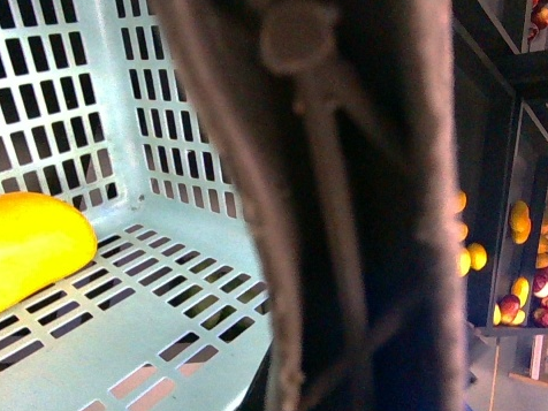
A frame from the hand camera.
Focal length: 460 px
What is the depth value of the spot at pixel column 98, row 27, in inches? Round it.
12 in
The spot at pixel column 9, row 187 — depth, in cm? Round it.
28 cm
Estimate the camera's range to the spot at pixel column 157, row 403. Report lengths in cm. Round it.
21 cm
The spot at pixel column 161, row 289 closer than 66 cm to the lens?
Yep
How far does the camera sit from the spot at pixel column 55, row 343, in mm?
243 mm
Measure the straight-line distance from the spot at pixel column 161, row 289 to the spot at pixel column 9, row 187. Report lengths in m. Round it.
0.11 m
